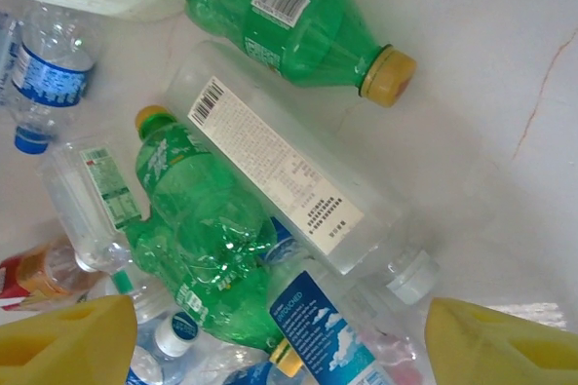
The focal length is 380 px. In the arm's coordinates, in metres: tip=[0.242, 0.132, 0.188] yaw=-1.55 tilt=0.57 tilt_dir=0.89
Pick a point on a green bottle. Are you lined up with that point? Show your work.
Green bottle: at (196, 227)
Spot straight below the gripper: (382, 220)
Gap right in the image ≈ -0.100 m
Gap up in the image ≈ -0.009 m
Image right, in the arm's axes = (cos(yaw), sin(yaw)) = (cos(-1.55), sin(-1.55)) = (0.021, -1.000)
Image up, in the arm's axes = (-sin(yaw), cos(yaw)) = (1.000, 0.021)
Move = gap right * image right + gap up * image up = -0.100 * (0.021, -1.000) + (-0.009) * (1.000, 0.021) = (-0.011, 0.100) m
New position = tip + move = (0.242, 0.132) + (-0.011, 0.100) = (0.231, 0.232) m
Distance to move = sqrt((-0.011)^2 + 0.100^2) = 0.101 m
Lined up (within 0.02 m)? 0.101 >= 0.02, so no
